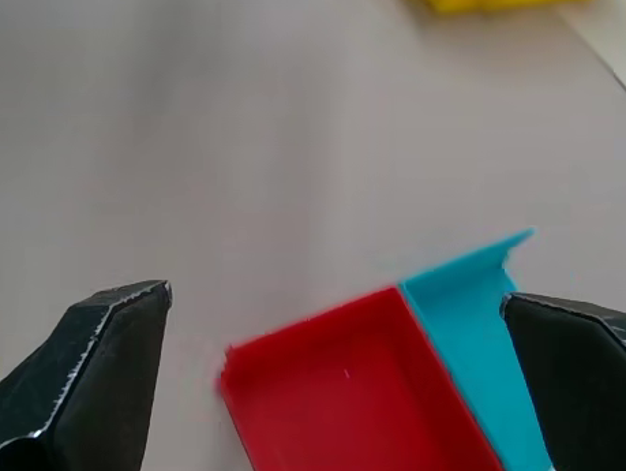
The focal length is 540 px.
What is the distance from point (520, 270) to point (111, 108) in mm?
215

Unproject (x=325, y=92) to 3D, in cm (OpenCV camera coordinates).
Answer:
(0.7, -7.8, 30.0)

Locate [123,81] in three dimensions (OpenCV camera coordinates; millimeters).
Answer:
(-98, -79, 279)

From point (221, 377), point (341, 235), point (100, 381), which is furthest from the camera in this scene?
point (341, 235)

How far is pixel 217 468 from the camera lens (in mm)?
190

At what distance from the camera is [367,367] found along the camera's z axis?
21.8cm

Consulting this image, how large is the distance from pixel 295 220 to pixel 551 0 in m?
0.277

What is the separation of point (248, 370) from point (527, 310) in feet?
0.441

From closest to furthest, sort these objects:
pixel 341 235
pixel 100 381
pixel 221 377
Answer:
pixel 100 381
pixel 221 377
pixel 341 235

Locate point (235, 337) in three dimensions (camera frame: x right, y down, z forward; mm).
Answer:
(-32, 42, 217)

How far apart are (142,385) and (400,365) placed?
0.504 feet

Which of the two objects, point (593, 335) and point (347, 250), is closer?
point (593, 335)

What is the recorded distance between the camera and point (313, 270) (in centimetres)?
24.0

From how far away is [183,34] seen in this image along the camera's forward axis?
0.999 feet

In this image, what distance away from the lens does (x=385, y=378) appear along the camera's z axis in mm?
217

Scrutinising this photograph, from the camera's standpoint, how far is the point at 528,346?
0.305ft

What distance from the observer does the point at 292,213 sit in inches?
10.02

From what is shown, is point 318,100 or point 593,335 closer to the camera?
point 593,335

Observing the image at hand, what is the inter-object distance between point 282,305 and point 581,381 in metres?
0.161

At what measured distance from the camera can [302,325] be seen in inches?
7.70

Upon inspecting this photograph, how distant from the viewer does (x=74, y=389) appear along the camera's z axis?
5.9 cm

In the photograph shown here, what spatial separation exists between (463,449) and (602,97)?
0.835 feet

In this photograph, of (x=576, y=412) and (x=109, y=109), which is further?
(x=109, y=109)
